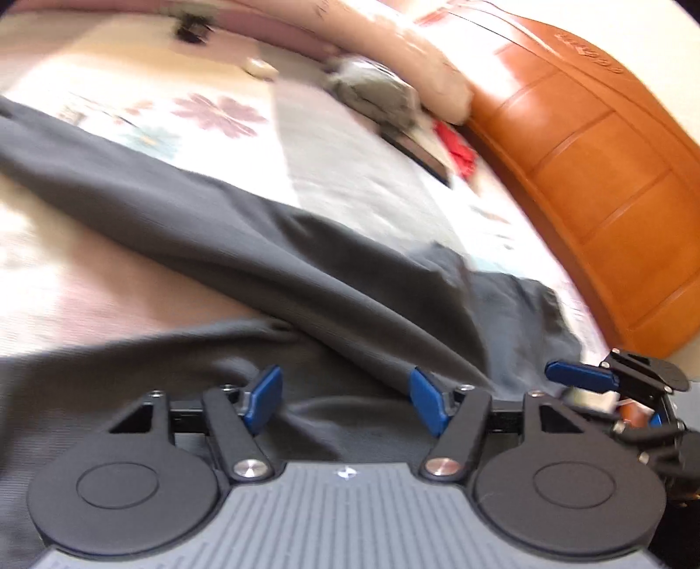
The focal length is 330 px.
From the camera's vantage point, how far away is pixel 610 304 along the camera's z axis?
59.3cm

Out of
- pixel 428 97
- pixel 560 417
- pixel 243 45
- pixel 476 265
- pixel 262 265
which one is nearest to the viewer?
pixel 560 417

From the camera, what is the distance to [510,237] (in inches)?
22.50

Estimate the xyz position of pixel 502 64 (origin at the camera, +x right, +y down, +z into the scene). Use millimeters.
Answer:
(578, -855, 878)

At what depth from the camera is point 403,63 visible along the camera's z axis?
0.69 metres

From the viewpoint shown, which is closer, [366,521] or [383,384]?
[366,521]

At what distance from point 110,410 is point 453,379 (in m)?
0.20

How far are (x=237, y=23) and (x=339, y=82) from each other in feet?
1.07

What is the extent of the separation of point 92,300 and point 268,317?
104mm

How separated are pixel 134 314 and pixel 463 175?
2.142 ft

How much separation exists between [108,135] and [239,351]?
23.3 cm

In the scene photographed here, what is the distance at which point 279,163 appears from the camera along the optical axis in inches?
11.99

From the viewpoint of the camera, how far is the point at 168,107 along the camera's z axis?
0.881ft

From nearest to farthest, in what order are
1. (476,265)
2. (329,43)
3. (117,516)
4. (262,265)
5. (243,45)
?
(117,516) → (262,265) → (476,265) → (243,45) → (329,43)

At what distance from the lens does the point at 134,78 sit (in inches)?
10.43

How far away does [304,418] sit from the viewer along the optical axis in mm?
152

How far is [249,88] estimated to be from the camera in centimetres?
37.7

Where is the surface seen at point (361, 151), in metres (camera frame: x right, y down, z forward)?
(0.021, -0.200, 0.422)

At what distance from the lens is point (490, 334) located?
30.5 centimetres

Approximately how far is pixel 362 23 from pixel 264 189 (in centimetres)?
64.5

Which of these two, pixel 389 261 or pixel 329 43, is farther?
pixel 329 43

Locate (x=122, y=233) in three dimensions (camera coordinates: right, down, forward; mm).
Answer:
(-132, -37, 158)

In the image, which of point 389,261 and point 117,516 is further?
point 389,261
